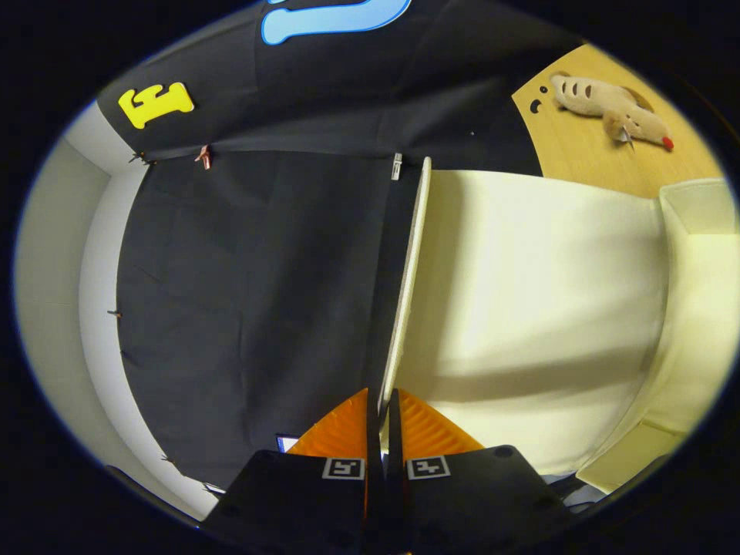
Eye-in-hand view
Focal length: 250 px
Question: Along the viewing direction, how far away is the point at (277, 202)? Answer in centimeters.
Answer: 73.8 cm.

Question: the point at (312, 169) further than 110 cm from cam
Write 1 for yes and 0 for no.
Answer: 0

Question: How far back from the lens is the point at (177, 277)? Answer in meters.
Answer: 0.661 m.

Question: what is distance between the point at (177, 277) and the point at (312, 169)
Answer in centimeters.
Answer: 60.8 cm.

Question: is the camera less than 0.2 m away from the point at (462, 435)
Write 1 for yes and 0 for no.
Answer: 1

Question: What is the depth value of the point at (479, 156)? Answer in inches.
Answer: 27.4 in.

